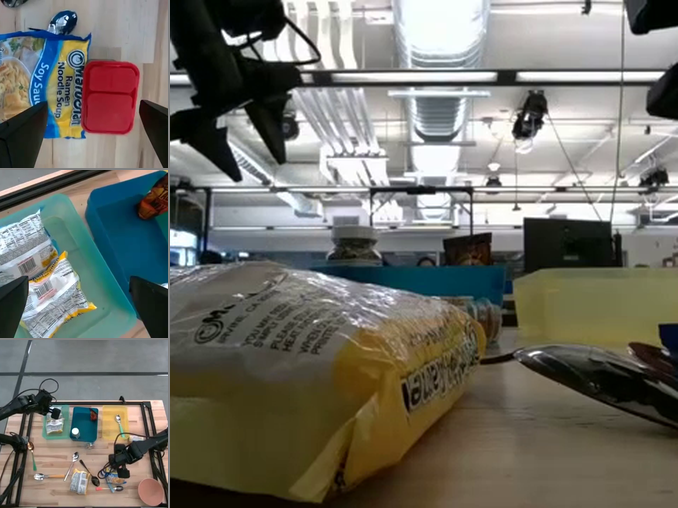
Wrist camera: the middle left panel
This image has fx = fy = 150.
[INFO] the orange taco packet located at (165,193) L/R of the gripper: Right.
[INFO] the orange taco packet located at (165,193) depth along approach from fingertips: 8.2 in.
